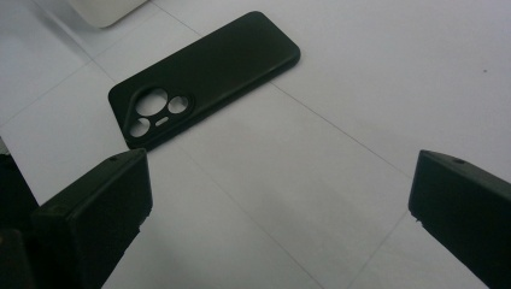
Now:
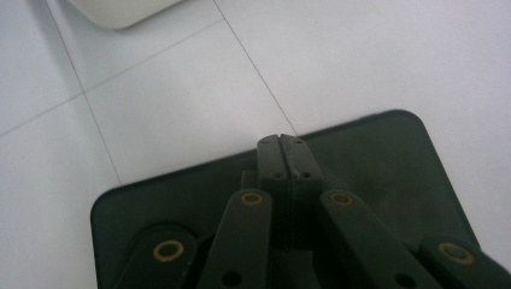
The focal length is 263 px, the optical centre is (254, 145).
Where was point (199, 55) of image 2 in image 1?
[151, 26]
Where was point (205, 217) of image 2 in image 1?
[167, 78]
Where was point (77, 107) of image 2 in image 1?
[90, 66]
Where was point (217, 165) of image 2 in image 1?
[169, 57]
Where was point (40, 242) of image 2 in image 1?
[81, 128]
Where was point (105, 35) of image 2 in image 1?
[99, 33]
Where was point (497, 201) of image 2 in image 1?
[309, 35]
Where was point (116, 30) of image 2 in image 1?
[104, 30]
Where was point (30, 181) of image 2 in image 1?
[70, 104]
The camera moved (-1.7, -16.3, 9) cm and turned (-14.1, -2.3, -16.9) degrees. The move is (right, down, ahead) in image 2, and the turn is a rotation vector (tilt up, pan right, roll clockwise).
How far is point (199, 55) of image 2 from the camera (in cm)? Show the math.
Same point in image 1: (151, 26)
Lens distortion: small
Corrected for the turn = (151, 26) rotated by (14.1, 2.3, 16.9) degrees = (202, -90)
Parallax in y = -90 - 55 = -145 px
Pixels from centre = -90 - 145 = -235 px
Depth = (focal length · move down - pixels from centre · move ahead) / parallax = (263 · (-16.3) - (-235) · 9) / (-145) = (-4286.9 - (-2115)) / (-145) = -2171.9 / (-145) = 15.0 cm
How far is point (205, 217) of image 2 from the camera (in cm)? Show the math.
Same point in image 1: (167, 78)
Lens distortion: small
Corrected for the turn = (167, 78) rotated by (14.1, 2.3, 16.9) degrees = (205, -19)
Parallax in y = -19 - 217 = -236 px
Pixels from centre = -19 - 145 = -164 px
Depth = (focal length · move down - pixels from centre · move ahead) / parallax = (263 · (-16.3) - (-164) · 9) / (-236) = (-4286.9 - (-1476)) / (-236) = -2810.9 / (-236) = 11.9 cm
